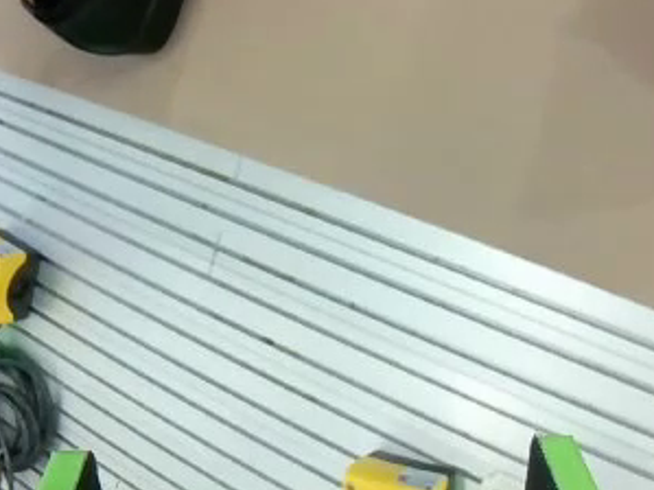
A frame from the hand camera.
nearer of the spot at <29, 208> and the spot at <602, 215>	the spot at <602, 215>
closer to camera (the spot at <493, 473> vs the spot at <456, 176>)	the spot at <456, 176>
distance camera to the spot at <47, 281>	812 mm
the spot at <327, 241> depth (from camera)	648 mm
